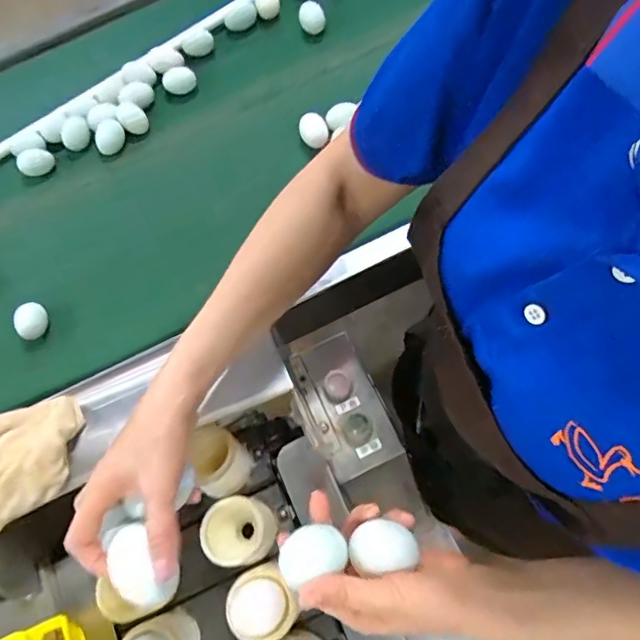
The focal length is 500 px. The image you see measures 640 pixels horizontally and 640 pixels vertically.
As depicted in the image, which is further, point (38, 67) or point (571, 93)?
point (38, 67)

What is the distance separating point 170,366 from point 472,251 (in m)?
0.230

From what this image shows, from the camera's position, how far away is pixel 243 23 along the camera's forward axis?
91.7 centimetres

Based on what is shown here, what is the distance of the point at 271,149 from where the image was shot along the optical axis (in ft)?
2.755

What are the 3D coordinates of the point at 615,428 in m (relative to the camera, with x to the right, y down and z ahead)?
(0.128, 0.047, 0.215)

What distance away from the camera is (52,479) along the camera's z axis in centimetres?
45.5

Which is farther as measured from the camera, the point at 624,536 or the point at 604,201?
the point at 624,536

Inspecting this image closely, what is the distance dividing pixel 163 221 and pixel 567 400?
2.398 feet

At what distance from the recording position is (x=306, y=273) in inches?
17.06

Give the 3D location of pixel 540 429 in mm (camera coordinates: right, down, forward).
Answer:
(109, 54, 245)

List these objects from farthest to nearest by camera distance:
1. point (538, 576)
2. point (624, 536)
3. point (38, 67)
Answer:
point (38, 67) > point (538, 576) > point (624, 536)

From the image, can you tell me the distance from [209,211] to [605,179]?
0.700m

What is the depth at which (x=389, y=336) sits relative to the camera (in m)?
1.556

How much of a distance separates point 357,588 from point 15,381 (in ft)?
2.061

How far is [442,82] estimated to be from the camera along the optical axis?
296 mm

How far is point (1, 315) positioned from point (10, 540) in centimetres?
39.9

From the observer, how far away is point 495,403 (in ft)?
0.895

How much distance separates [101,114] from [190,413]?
68.5cm

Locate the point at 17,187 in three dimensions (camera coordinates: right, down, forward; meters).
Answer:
(-0.524, -0.230, 0.884)

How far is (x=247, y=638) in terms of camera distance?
1.419 feet

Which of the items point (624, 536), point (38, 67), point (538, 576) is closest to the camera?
point (624, 536)

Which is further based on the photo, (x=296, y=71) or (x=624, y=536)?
(x=296, y=71)

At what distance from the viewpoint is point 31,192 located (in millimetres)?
880
